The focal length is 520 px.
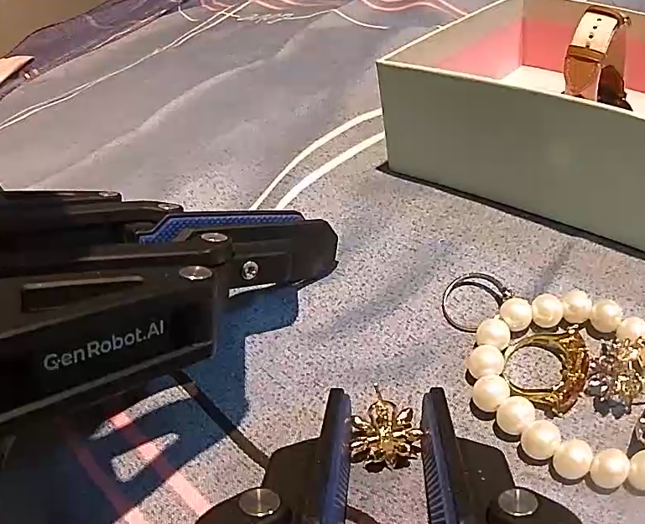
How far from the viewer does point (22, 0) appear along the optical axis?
0.80 metres

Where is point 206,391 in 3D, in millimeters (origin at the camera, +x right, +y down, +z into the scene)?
(-32, 35, 137)

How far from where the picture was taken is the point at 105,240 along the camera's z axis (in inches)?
5.83

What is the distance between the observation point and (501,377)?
5.01 inches

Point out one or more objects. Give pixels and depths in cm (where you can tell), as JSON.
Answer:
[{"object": "pearl bracelet", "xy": [561, 392]}, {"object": "gold flower-shaped brooch", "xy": [385, 438], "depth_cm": 11.7}, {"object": "silver ring", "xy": [466, 293]}]

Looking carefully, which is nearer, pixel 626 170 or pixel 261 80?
pixel 626 170

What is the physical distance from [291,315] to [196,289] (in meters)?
0.06

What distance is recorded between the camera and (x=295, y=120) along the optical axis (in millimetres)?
255

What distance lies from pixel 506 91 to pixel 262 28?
1.054 ft

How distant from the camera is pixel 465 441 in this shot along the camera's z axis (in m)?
0.10

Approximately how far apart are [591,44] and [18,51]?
0.75 metres

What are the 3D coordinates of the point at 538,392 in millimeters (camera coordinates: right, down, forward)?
(55, 34, 121)

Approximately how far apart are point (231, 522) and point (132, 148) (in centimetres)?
24.5

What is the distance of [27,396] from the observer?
2.86 inches

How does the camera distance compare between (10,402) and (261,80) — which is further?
(261,80)

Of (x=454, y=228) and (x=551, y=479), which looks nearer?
(x=551, y=479)

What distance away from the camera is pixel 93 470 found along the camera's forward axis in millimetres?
121

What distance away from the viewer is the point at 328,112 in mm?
251
